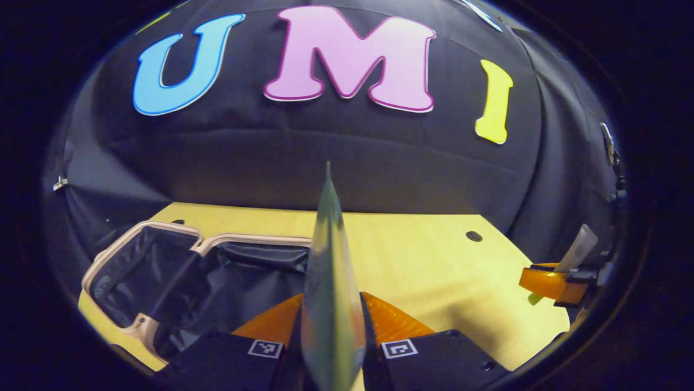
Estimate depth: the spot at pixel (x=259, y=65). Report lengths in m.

0.288

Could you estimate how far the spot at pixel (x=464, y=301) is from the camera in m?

0.268

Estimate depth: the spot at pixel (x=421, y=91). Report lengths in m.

0.362

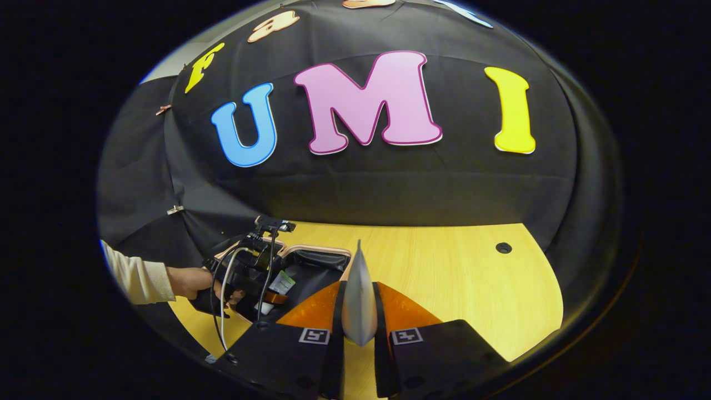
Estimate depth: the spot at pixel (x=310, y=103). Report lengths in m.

0.415

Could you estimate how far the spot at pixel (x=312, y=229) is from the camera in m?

0.712

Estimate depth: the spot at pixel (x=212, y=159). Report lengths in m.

0.604

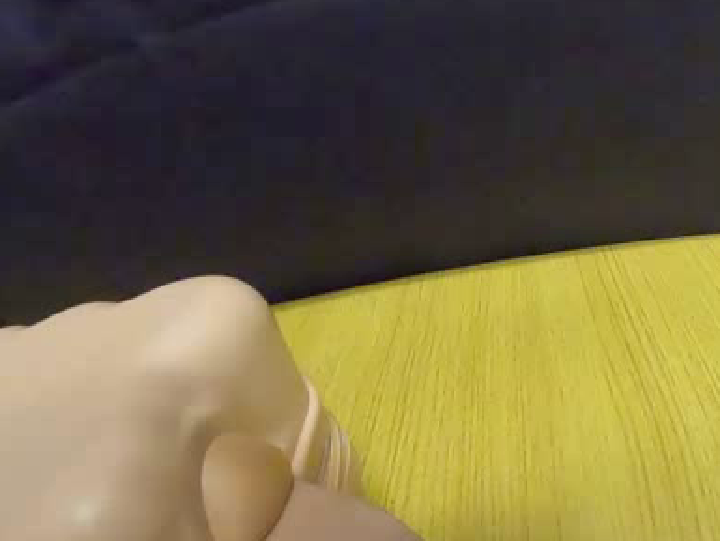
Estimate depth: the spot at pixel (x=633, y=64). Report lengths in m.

0.314

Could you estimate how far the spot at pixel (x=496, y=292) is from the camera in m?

0.400

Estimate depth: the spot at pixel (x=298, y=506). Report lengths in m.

0.141

